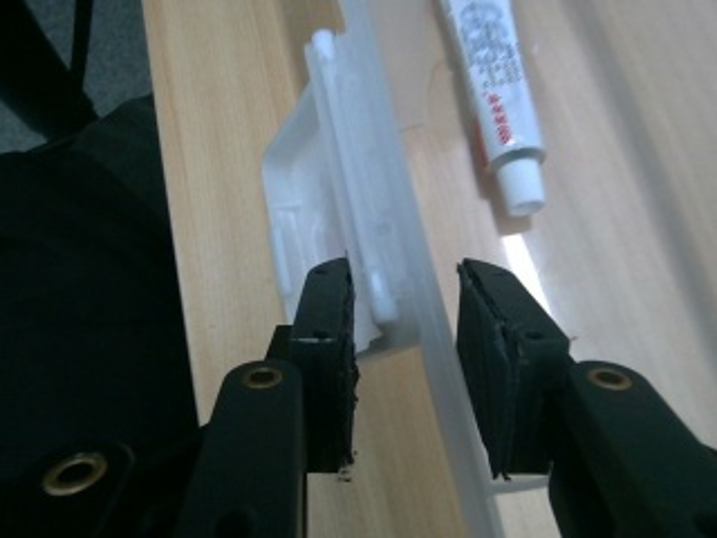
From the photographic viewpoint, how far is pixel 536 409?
0.073 m

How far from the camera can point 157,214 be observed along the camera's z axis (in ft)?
0.945

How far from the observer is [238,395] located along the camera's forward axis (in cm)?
6.5

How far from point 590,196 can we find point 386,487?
12.9cm

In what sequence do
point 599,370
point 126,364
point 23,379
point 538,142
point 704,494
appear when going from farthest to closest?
point 126,364 > point 23,379 > point 538,142 > point 599,370 > point 704,494

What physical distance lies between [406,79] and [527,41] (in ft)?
0.173

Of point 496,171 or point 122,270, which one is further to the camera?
point 122,270

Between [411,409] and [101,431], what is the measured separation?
12.6cm

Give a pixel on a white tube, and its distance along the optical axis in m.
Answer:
(491, 95), 0.173 m

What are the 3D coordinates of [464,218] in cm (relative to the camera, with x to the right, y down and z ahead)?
(4.1, -1.9, 18.6)

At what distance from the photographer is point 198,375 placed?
0.607ft

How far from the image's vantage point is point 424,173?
192 mm

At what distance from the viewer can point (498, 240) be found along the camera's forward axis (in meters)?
0.182

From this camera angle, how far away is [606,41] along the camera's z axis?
0.644ft

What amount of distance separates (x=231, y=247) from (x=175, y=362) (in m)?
0.072

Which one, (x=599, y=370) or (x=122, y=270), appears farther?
(x=122, y=270)

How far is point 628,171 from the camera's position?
182 millimetres

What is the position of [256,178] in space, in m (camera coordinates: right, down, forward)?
(-0.042, -0.038, 0.202)
